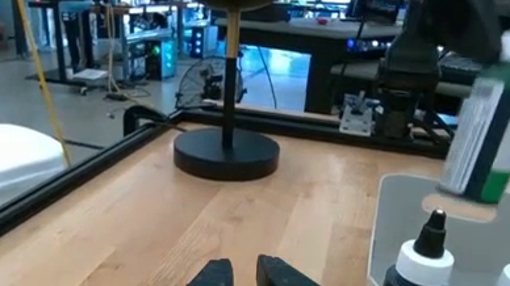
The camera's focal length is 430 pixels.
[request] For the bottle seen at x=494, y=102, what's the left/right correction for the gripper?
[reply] 15.3 centimetres to the right
